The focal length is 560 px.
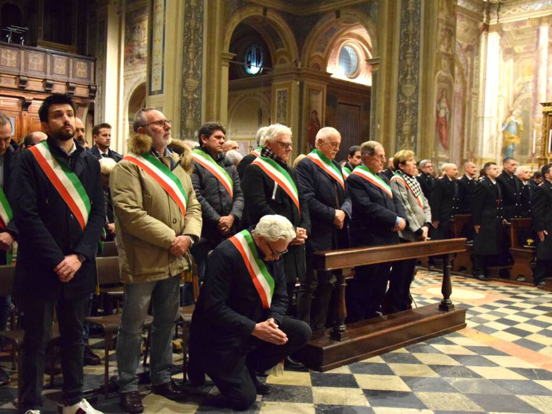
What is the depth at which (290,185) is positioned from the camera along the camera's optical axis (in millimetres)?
4214

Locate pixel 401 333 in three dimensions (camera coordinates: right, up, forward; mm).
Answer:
(1072, -1082, 4803)

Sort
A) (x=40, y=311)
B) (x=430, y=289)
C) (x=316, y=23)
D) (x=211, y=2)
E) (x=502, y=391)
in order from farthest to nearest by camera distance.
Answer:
(x=316, y=23), (x=211, y=2), (x=430, y=289), (x=502, y=391), (x=40, y=311)

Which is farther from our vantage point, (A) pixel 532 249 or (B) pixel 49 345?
(A) pixel 532 249

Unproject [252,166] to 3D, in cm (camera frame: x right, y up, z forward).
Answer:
(-17, 30, 419)

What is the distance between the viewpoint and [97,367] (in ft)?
13.3

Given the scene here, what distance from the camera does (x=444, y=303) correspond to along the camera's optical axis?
17.8ft

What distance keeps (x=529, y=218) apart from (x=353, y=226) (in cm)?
455

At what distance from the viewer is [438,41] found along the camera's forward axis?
459 inches

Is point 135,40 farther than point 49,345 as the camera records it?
Yes

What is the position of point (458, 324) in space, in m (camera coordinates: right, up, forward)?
(1.78, -1.15, 5.48)

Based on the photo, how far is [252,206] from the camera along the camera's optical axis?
411cm

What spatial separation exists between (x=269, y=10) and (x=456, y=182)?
7480 millimetres

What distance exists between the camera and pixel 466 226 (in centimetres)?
951

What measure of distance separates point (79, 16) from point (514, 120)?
47.0ft

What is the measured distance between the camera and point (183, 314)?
3.92m

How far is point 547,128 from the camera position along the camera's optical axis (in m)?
15.3

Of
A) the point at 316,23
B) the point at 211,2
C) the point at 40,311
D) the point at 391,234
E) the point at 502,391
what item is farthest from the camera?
the point at 316,23

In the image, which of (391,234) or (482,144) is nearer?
(391,234)

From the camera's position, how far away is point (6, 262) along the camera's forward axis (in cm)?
374

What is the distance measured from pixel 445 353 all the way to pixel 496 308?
218cm

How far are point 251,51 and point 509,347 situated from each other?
14.0 metres

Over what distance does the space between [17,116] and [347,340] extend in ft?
48.0
